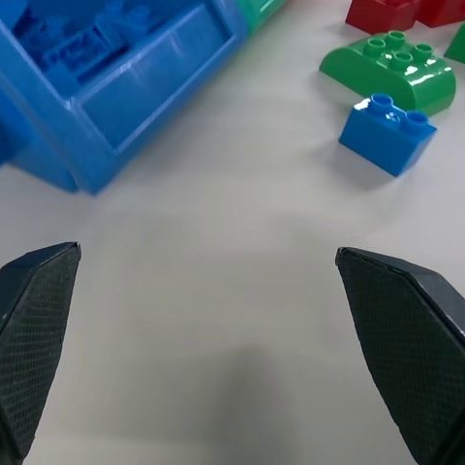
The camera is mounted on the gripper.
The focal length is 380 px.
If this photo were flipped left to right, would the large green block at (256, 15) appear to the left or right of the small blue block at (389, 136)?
right
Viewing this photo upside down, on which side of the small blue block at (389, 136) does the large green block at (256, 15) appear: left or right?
right
